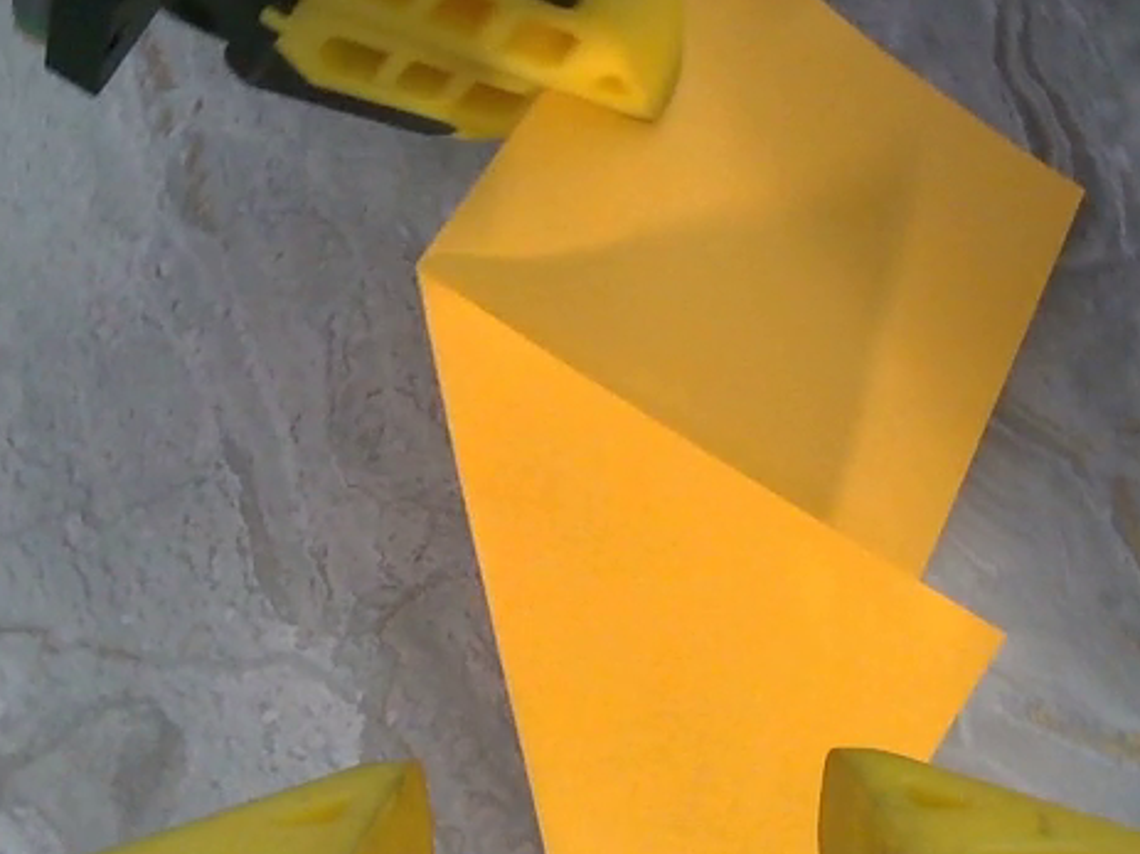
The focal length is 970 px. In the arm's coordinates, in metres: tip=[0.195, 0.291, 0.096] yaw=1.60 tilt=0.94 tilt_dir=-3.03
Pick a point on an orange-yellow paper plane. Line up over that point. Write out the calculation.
Orange-yellow paper plane: pixel (730, 321)
Going straight down, the gripper lands at: (666, 851)
Offset right in the image ≈ 0.014 m
Offset up in the image ≈ 0.081 m
Image right, in the arm's axes = (cos(yaw), sin(yaw)) = (cos(1.60), sin(1.60)) = (-0.029, 1.000)
Image up, in the arm's axes = (-sin(yaw), cos(yaw)) = (-1.000, -0.029)
Move = offset right × image right + offset up × image up = 0.014 × (-0.029, 1.000) + 0.081 × (-1.000, -0.029) = (-0.081, 0.012) m
Goal = tip + move = (0.195, 0.291) + (-0.081, 0.012) = (0.114, 0.303) m
Distance to move = √((-0.081)² + 0.012²) = 0.082 m
Lined up to begin with (within 0.02 m)? 0.082 ≥ 0.02, so no
